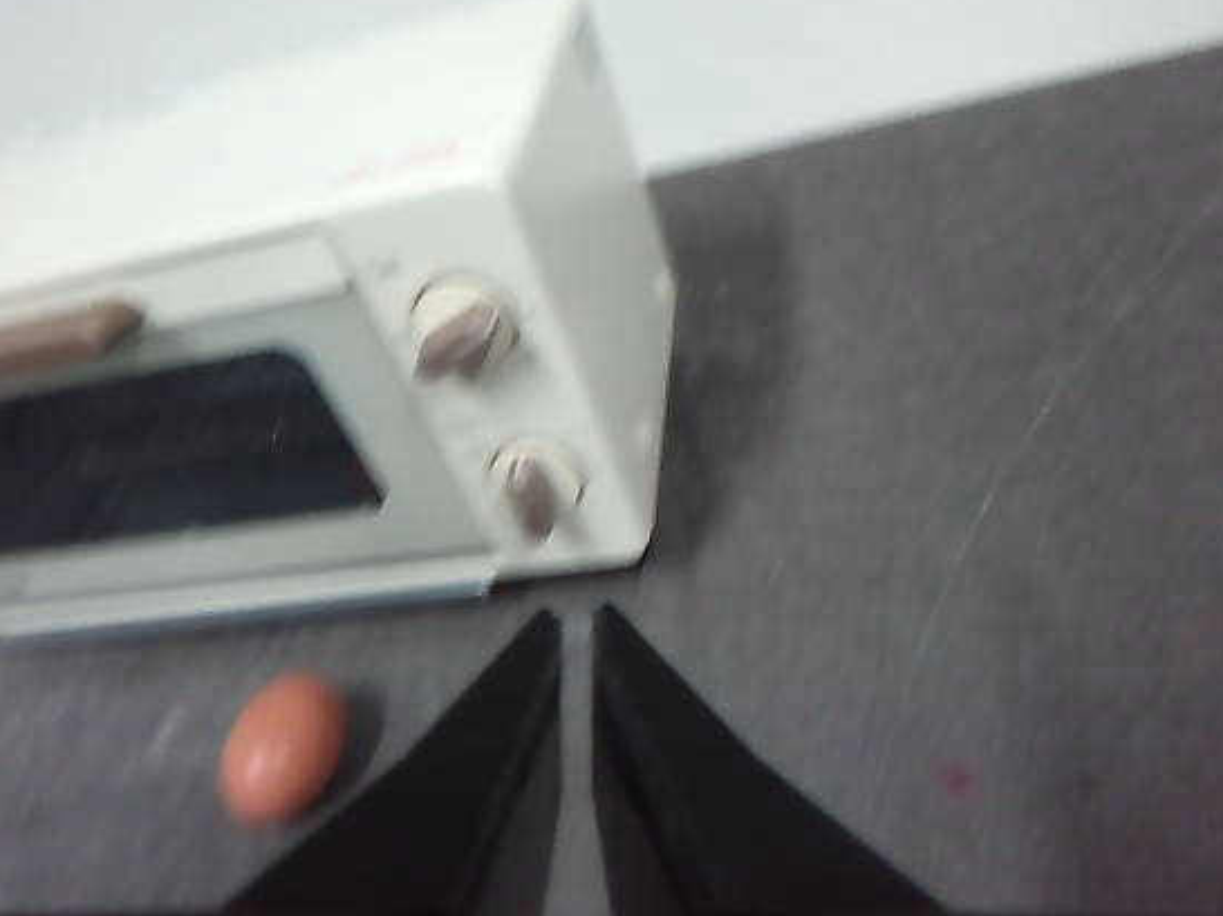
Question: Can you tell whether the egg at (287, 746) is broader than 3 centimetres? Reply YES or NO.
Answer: YES

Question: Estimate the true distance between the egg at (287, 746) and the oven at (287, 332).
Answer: approx 15.5 centimetres

